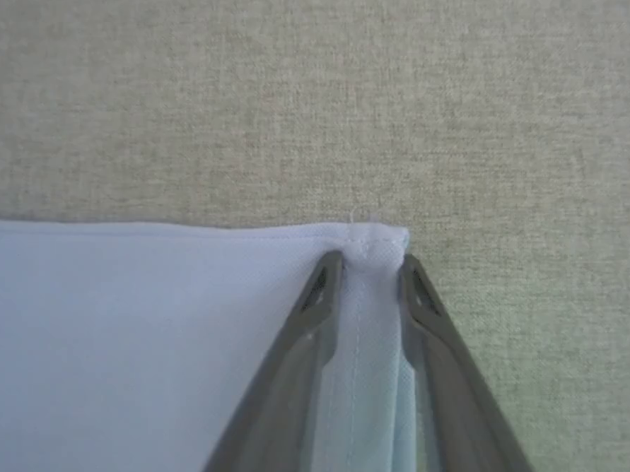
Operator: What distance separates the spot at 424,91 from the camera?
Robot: 10.3 cm
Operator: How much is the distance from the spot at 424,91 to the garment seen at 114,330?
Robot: 11.6 cm
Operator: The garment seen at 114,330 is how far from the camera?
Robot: 10.8 cm
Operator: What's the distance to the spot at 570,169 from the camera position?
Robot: 9.5 cm
